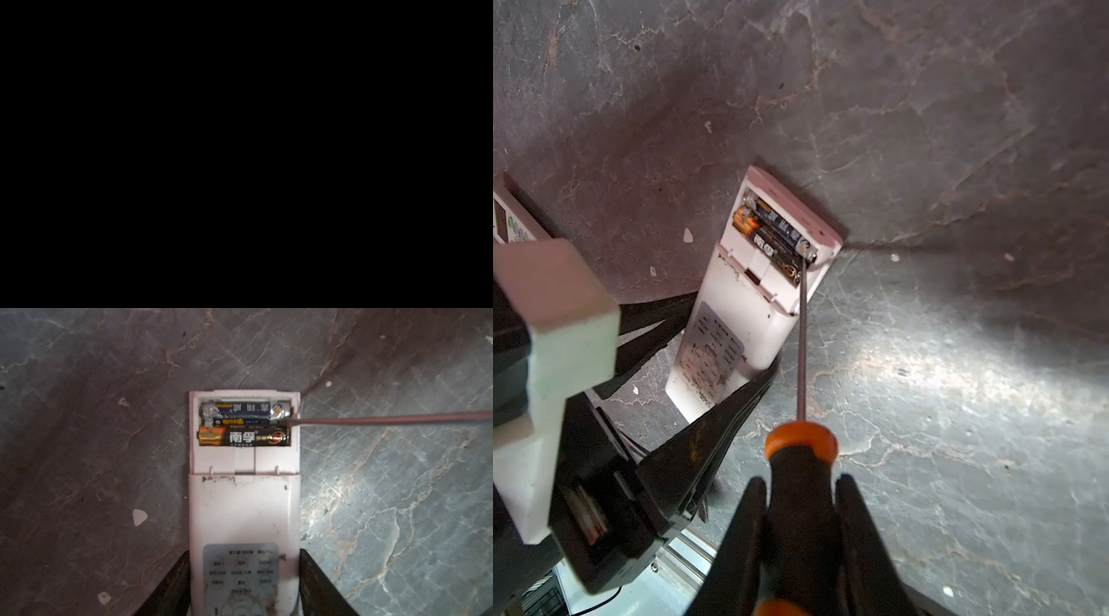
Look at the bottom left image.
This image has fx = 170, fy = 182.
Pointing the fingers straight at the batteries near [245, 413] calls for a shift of 0.2 centimetres right and 6.9 centimetres up.
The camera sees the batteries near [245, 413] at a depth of 8.4 centimetres.
